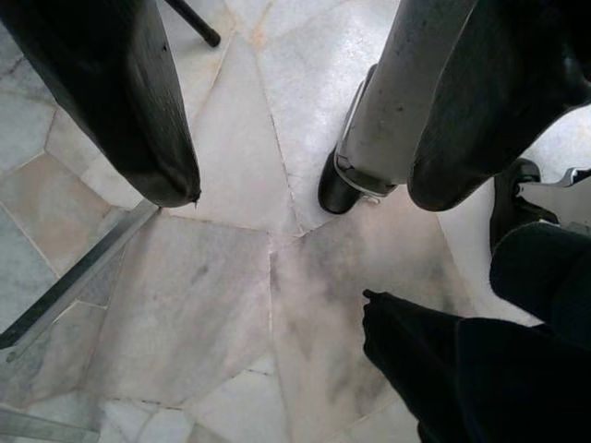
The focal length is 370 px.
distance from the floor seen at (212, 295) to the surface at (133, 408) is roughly 22 cm
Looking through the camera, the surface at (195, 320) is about 60 cm away.
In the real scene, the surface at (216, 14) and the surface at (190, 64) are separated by 10 cm, point to point.
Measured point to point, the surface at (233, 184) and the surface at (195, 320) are 23 cm apart.
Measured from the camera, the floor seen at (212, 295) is 60 cm away.
